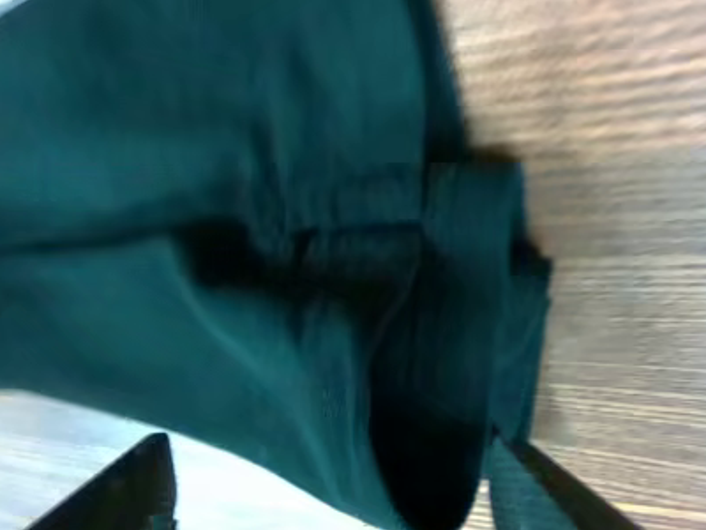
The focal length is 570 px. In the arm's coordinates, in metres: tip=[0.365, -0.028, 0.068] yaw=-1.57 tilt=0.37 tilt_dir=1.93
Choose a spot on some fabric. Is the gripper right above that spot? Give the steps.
Fabric: pixel (157, 218)
Spot straight below the gripper: (428, 276)
Error right in the picture: about -0.090 m
Error up in the picture: about -0.007 m, after correcting for the viewing angle (in raw pixels, the point is above the landing spot)
Picture right, in the arm's axes = (cos(yaw), sin(yaw)) = (cos(-1.57), sin(-1.57)) = (0.001, -1.000)
Picture up, in the arm's axes = (-sin(yaw), cos(yaw)) = (1.000, 0.001)
Move = error right * picture right + error up * picture up = -0.090 * (0.001, -1.000) + (-0.007) * (1.000, 0.001) = (-0.007, 0.090) m
New position = tip + move = (0.365, -0.028) + (-0.007, 0.090) = (0.358, 0.062) m
Distance to move = sqrt((-0.007)^2 + 0.090^2) = 0.090 m
Lined up (within 0.02 m)? 0.090 >= 0.02, so no
